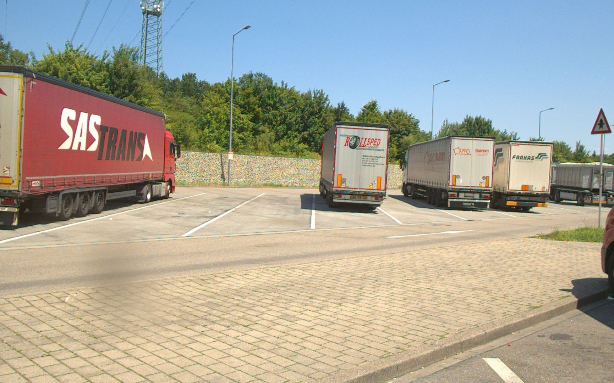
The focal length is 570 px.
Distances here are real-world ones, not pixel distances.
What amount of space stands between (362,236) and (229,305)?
994 cm

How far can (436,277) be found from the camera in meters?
8.67

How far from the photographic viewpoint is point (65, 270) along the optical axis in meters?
9.40

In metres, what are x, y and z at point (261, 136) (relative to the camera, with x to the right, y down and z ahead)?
(-4.27, -4.98, 54.21)

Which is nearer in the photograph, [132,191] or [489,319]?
[489,319]

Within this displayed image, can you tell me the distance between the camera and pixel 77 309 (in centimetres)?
603

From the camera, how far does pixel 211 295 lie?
6.95 meters

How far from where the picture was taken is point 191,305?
21.0 ft

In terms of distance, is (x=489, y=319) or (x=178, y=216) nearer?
(x=489, y=319)

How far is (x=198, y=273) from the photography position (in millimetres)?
9182

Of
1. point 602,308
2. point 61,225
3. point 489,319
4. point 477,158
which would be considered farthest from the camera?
point 477,158

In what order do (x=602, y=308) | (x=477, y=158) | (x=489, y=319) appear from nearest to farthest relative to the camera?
1. (x=489, y=319)
2. (x=602, y=308)
3. (x=477, y=158)

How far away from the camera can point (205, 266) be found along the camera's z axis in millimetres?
9875

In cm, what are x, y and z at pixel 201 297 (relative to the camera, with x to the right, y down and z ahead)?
(-124, 119, 679)

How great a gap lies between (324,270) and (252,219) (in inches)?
485

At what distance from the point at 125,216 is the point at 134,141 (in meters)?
4.75

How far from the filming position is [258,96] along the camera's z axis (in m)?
57.4

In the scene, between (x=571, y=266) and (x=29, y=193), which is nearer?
(x=571, y=266)

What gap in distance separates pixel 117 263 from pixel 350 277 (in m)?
4.53

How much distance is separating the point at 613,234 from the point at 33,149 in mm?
13786

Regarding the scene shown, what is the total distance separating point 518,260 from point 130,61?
42.7m

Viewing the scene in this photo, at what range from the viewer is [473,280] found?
340 inches

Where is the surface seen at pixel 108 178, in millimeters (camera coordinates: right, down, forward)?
(-7157, -463, 20959)
